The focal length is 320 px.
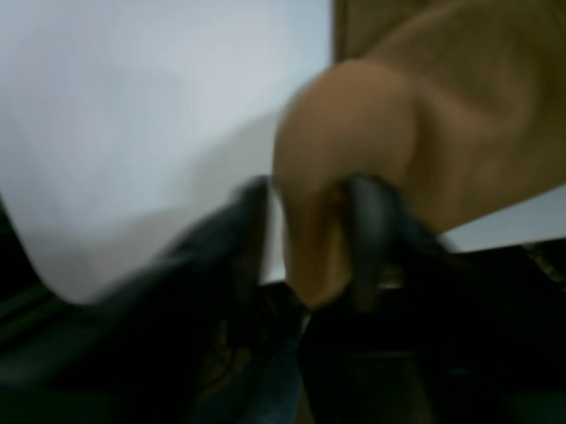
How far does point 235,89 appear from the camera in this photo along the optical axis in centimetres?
18.8

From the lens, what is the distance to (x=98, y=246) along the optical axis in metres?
0.27

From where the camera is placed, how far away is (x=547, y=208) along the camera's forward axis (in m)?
0.14

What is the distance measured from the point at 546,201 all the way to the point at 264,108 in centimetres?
15.3

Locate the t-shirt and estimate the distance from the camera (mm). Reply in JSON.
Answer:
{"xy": [463, 118], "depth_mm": 139}

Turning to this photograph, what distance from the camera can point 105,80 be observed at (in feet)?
0.73

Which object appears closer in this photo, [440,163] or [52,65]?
[440,163]

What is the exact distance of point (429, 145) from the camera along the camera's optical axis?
14.1 centimetres

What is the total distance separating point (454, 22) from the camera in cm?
13.1

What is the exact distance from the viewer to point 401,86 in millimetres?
139

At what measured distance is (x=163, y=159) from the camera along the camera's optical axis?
22.4 centimetres

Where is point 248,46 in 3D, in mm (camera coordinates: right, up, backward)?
(-18, 90, -178)

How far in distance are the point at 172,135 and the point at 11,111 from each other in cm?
14.6

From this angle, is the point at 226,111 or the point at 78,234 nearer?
the point at 226,111

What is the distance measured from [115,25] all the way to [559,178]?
26.0 centimetres

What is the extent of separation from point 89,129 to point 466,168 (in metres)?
0.24

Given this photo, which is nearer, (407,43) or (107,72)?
(407,43)

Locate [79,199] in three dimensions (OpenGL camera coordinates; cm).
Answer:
(-15.6, 0.9, -26.5)
